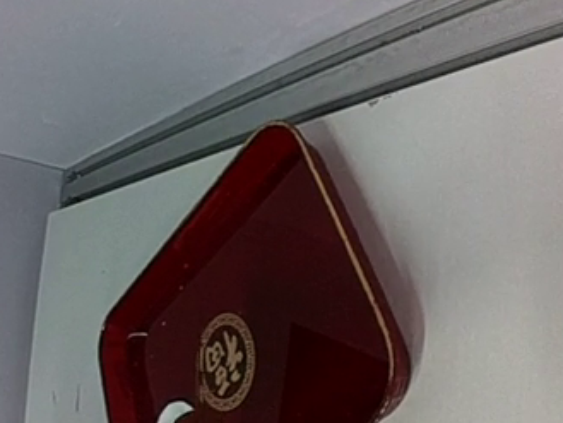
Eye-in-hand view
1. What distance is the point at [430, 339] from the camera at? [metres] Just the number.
0.230
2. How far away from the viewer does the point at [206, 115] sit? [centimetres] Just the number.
43.2
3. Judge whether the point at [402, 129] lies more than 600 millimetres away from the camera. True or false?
False.
